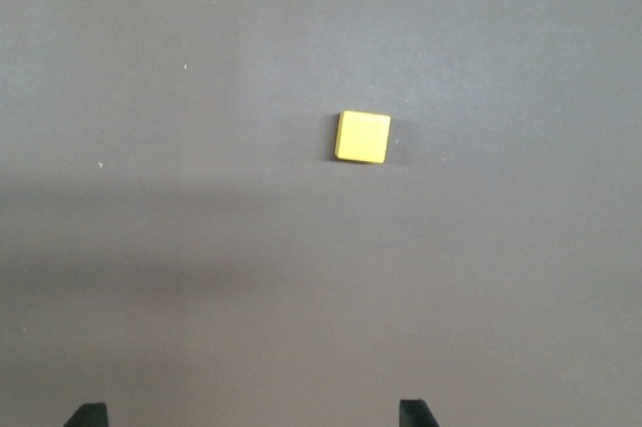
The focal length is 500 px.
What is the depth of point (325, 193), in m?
0.579
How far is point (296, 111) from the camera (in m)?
0.563
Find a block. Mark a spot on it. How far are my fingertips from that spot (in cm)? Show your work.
Where the fingertips would meet: pixel (254, 409), depth ≈ 16.4 cm
Block: pixel (363, 134), depth ≈ 52.1 cm
Forward = object depth − fingertip depth = 52.1 − 16.4 = 35.7 cm
Right of the fingertips ≈ 9.1 cm
Down from the fingertips ≈ -15.9 cm
Total distance = √(forward² + right² + down²) = √(35.7² + 9.1² + (-15.9)²) = 40.1 cm
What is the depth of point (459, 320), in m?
0.603
